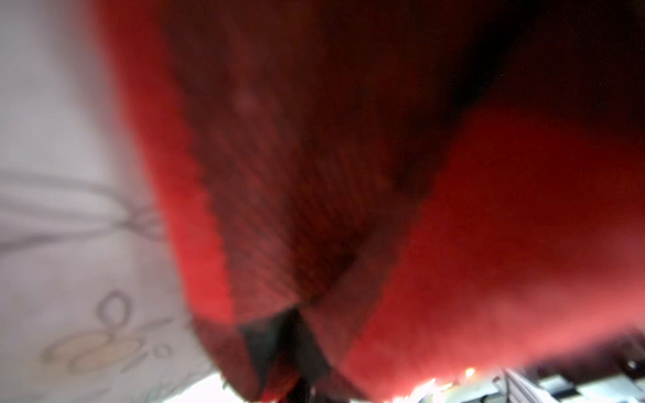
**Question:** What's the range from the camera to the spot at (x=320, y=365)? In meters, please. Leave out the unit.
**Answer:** 0.059

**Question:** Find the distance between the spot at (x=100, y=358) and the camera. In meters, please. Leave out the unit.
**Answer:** 0.036

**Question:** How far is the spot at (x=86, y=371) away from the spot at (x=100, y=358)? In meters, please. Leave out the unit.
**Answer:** 0.004

